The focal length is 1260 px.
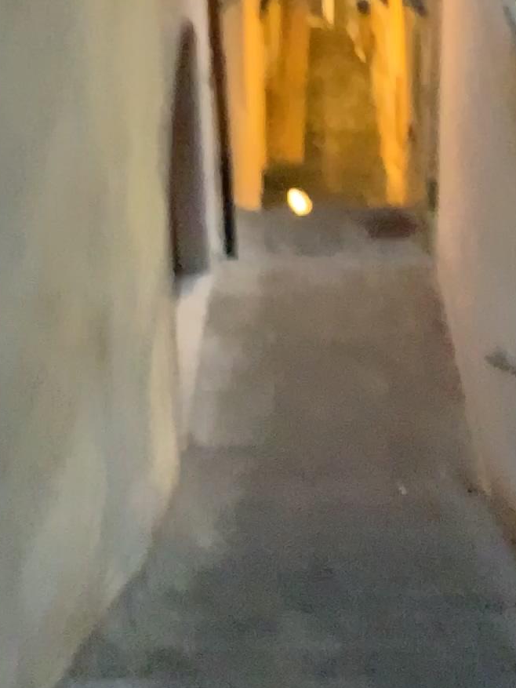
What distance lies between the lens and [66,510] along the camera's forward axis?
3.85 meters

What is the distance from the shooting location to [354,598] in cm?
461

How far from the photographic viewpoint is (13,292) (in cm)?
311

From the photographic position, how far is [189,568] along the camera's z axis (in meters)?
5.02

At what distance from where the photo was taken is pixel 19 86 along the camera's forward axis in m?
3.11

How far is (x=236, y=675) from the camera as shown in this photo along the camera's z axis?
3866 mm
